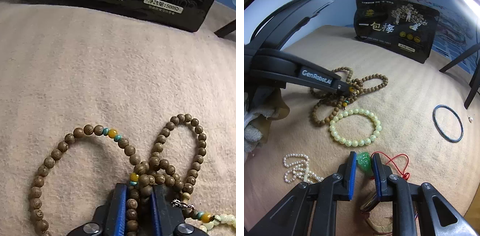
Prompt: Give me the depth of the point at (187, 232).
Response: 2.7 in

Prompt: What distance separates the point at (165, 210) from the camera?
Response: 3.4 in

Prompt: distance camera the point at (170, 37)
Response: 8.2 in

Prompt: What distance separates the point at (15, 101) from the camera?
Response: 5.1 in

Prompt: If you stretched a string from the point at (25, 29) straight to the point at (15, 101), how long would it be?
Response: 3.4 in

